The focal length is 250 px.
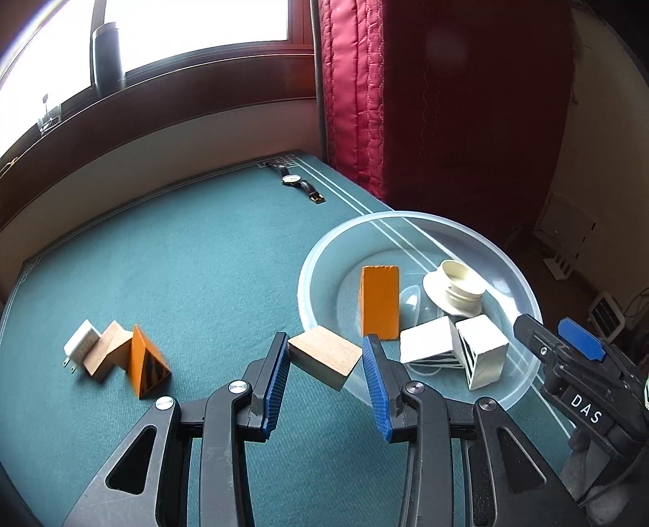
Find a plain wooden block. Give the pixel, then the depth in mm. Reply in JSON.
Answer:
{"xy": [321, 363], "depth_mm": 105}

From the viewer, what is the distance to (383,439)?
0.139 meters

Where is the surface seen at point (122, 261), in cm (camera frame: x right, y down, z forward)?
(-27.6, -1.8, 25.9)

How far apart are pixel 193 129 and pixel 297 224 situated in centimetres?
32.2

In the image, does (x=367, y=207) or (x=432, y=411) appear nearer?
(x=432, y=411)

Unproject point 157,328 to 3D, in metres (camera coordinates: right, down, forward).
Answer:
(-0.158, 0.051, 0.194)

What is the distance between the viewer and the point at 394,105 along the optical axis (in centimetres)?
28.4

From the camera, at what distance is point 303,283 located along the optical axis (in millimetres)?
195

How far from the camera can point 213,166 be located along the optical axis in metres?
0.449

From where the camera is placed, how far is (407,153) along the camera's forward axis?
338mm

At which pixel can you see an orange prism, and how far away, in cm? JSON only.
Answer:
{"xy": [144, 365], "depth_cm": 14.0}

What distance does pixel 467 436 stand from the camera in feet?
0.206

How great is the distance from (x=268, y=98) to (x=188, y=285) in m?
0.419

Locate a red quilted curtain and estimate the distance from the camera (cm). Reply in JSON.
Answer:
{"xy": [406, 101], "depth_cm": 28.3}

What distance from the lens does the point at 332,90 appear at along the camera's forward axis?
356 millimetres

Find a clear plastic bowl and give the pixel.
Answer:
(507, 260)

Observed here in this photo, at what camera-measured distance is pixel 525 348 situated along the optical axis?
175 mm

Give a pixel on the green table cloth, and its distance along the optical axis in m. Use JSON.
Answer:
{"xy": [203, 264], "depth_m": 0.256}

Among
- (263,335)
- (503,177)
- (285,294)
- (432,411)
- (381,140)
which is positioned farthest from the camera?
(503,177)

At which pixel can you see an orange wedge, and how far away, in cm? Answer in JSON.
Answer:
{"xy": [379, 302], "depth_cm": 19.4}

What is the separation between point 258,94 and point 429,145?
348 mm

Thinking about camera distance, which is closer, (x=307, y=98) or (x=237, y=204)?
(x=237, y=204)

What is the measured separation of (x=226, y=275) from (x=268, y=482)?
0.643 feet
